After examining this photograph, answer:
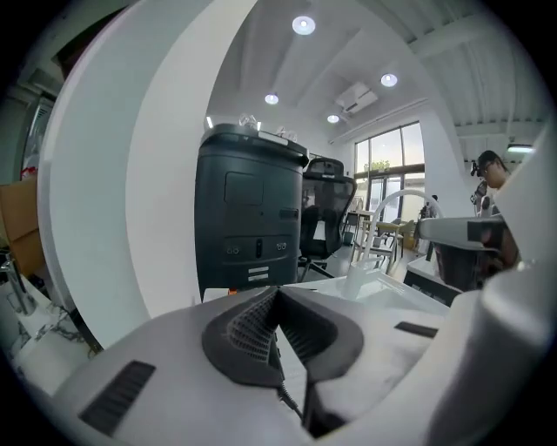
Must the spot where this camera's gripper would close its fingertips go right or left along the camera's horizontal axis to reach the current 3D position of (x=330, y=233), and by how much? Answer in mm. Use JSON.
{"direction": "right", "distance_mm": 430}

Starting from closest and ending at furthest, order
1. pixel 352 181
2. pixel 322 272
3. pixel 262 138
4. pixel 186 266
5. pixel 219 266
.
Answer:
pixel 186 266, pixel 262 138, pixel 219 266, pixel 352 181, pixel 322 272

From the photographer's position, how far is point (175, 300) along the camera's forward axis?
0.619 feet

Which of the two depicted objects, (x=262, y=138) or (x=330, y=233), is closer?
(x=262, y=138)

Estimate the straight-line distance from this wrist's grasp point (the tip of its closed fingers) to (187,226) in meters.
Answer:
0.283

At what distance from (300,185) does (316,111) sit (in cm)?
633.8

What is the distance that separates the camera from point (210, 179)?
449 mm

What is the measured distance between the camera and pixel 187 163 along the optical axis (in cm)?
23.7

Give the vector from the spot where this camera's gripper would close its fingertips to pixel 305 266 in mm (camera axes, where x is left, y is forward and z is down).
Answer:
(-280, 1208, 405)

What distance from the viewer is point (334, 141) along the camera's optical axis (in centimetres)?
545.3

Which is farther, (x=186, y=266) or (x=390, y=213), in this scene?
(x=390, y=213)

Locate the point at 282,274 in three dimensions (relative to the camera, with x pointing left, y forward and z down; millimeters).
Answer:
(-22, 673, 276)

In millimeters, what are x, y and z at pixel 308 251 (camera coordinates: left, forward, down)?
(-265, 1122, 248)

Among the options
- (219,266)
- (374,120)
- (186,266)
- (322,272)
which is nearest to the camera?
(186,266)

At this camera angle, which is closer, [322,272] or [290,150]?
[290,150]

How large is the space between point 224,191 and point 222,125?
23.9 centimetres

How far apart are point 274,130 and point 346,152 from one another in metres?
3.595

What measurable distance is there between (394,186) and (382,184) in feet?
1.821

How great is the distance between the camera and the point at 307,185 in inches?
39.40

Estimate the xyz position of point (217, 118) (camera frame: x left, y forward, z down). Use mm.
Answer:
(2363, 4022, -4069)

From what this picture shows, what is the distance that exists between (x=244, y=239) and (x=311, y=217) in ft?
2.290

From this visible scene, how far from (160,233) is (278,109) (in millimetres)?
6365

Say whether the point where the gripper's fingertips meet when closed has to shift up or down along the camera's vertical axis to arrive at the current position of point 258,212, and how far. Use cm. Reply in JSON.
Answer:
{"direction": "up", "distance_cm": 9.9}

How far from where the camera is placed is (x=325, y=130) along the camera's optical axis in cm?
532.3

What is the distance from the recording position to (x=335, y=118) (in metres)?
4.592

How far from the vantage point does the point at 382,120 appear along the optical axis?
3606 mm

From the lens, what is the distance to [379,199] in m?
4.635
